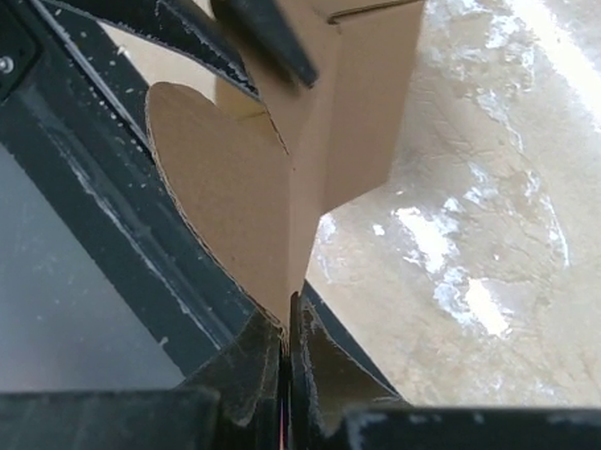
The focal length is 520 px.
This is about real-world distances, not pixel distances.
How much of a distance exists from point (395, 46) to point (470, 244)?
182 mm

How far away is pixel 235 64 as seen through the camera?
0.462ft

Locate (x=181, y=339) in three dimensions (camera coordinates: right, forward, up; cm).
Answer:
(-10.4, 45.3, -10.1)

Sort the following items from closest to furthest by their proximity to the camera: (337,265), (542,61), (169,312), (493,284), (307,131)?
(307,131)
(542,61)
(493,284)
(337,265)
(169,312)

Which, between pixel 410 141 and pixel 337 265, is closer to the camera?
pixel 410 141

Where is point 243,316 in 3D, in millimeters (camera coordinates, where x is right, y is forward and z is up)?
(-47, 432, -76)

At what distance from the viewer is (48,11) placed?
41.8cm

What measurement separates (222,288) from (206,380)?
0.359m

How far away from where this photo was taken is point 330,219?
389 mm

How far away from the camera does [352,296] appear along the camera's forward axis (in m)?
0.401

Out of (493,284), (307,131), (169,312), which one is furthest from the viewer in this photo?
(169,312)

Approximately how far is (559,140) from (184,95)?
0.280m

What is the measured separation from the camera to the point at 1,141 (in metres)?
0.460

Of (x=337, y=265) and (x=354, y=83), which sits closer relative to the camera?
(x=354, y=83)

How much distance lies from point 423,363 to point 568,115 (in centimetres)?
20.2

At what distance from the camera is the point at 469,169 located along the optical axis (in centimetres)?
34.8

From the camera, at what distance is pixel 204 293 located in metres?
0.438

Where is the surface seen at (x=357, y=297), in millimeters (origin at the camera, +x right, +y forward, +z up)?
(43, 400, -56)

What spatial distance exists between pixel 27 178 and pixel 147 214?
126mm

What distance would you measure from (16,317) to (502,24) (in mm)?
502

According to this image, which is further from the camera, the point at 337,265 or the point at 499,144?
the point at 337,265

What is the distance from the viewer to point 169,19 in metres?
0.122

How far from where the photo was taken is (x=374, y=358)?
1.342ft
